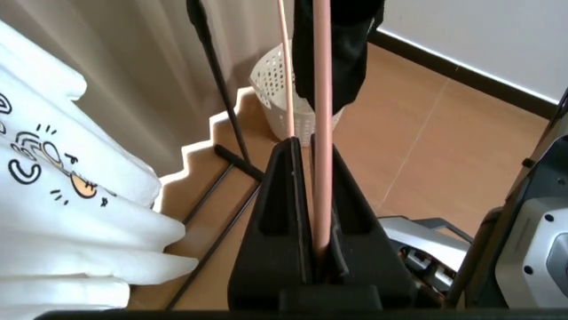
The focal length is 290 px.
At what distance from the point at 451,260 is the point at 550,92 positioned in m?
1.037

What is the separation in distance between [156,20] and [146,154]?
46.6 centimetres

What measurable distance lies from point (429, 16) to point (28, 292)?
5.324ft

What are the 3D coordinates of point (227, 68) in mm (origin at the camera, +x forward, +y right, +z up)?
(1251, -240, 395)

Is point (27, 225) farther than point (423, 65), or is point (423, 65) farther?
point (423, 65)

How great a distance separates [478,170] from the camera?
127.3cm

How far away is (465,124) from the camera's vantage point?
138.1 centimetres

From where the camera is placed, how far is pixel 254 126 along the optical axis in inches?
56.07

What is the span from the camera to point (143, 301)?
3.609 feet

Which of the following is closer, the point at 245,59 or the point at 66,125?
the point at 66,125

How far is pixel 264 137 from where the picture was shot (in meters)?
1.389

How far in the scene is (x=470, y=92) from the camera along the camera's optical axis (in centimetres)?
146.0

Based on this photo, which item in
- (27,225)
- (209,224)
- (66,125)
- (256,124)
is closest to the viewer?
(27,225)

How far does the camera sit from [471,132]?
135.9 cm

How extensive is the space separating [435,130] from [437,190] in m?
0.308

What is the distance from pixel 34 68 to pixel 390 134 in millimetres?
1283

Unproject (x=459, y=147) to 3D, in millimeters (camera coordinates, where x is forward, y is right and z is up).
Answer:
(1329, 805, 58)

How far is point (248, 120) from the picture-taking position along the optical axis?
1444mm

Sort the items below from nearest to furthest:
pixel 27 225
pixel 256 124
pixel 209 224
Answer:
pixel 27 225
pixel 209 224
pixel 256 124

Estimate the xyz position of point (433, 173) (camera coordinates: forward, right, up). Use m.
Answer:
(1.278, 0.660, -0.061)

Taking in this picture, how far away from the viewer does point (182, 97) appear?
1.104 metres

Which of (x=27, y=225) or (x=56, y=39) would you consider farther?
(x=56, y=39)

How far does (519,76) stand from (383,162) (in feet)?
2.491
